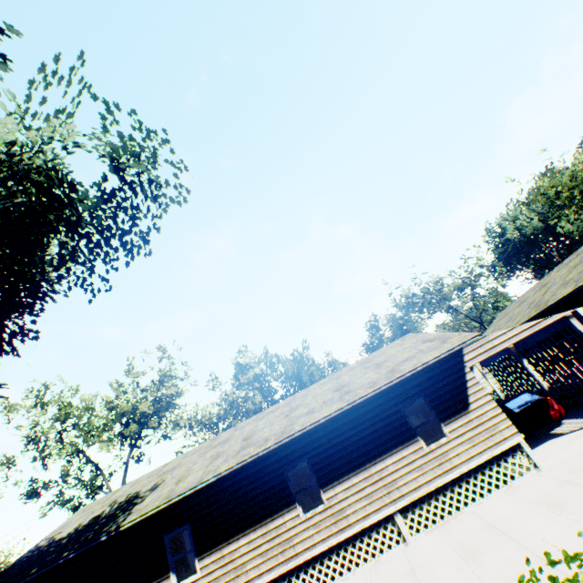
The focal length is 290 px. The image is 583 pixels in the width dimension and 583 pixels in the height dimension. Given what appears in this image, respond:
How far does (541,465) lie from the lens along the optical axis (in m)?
9.76

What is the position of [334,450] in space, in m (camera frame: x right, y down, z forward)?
(1.63, 5.99, 10.98)

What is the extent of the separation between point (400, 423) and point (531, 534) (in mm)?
4476

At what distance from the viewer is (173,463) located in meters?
15.6

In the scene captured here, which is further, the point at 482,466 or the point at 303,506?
the point at 303,506

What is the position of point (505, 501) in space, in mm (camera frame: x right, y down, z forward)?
(6550, 6438, 8938)

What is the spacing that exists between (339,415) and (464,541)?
4.90m

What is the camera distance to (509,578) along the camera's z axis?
5859 millimetres

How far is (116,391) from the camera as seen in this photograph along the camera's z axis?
85.6ft

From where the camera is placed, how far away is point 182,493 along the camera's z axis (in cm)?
1014

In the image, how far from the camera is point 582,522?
6.32 metres

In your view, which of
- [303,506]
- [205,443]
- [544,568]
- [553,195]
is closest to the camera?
[544,568]

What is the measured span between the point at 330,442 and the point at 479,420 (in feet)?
17.9

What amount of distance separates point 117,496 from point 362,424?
43.6 ft

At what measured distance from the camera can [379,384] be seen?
10.6 m

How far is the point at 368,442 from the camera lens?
10.9 metres

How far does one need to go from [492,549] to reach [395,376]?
191 inches

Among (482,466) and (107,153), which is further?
(482,466)

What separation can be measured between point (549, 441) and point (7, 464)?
36.1 meters

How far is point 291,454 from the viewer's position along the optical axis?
36.7 ft

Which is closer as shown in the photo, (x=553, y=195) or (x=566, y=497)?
(x=566, y=497)

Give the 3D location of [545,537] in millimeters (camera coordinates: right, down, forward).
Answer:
(5626, 5465, 6465)

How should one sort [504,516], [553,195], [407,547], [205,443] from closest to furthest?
1. [504,516]
2. [407,547]
3. [205,443]
4. [553,195]
